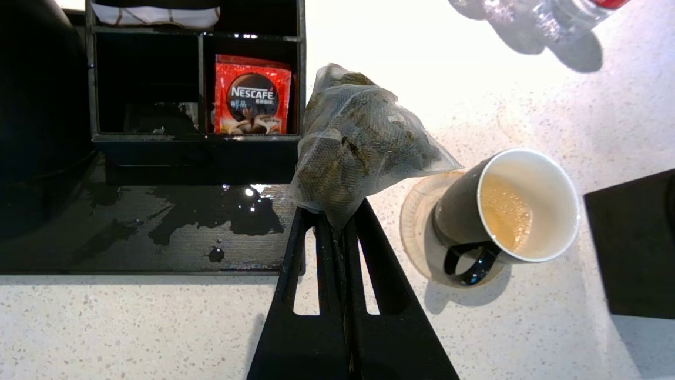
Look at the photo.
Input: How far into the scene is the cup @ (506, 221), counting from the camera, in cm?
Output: It's 34.0 cm away.
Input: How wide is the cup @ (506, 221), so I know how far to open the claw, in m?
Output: 0.083 m or so.
